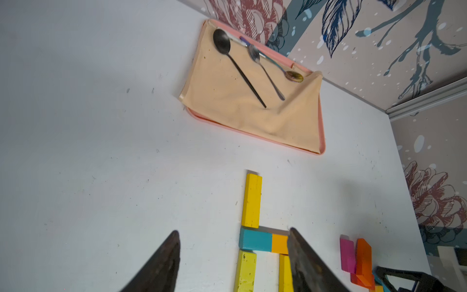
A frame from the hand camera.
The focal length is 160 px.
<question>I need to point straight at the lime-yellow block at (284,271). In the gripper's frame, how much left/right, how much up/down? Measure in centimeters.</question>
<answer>Right 9.4 centimeters, then down 23.8 centimeters.</answer>
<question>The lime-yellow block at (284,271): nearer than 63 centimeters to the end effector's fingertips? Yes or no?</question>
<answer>Yes.</answer>
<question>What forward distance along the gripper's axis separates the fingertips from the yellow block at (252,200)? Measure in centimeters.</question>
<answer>16.8 centimeters.</answer>
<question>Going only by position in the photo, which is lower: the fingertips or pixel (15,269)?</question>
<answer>Pixel (15,269).</answer>
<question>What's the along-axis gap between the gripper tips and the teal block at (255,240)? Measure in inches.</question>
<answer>4.8 inches.</answer>
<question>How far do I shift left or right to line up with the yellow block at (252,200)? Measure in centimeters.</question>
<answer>Right 3.7 centimeters.</answer>
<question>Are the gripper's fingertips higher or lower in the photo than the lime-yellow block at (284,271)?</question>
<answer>Higher.</answer>
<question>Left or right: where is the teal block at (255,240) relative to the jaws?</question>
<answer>Right.</answer>
